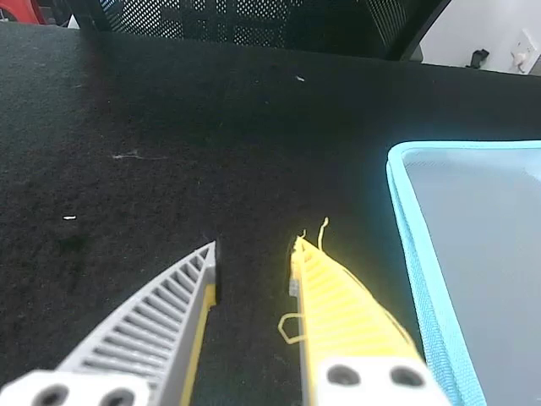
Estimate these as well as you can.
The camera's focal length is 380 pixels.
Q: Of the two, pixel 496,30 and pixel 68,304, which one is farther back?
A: Pixel 496,30 is farther.
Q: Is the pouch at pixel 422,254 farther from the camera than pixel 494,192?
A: No
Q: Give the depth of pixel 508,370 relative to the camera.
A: Its depth is about 19.9 cm.
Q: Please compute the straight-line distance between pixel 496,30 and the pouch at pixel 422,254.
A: It's about 167.1 cm.
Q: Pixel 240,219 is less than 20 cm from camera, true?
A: No
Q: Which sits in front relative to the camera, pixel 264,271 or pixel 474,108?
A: I'd say pixel 264,271.
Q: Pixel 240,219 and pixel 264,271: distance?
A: Around 4.4 cm, point to point.
